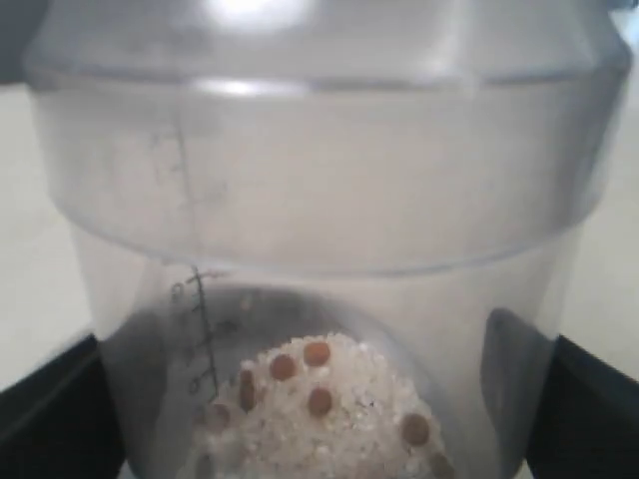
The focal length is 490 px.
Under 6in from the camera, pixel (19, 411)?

yep

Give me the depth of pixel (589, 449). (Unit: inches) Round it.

I'd estimate 3in.

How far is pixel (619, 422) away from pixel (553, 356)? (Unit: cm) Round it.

That's roughly 2cm.

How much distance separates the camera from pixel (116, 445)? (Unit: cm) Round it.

Its depth is about 10cm.

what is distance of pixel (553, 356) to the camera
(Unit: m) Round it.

The depth is 0.10m.

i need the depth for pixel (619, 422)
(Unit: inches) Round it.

Depth: 3in.

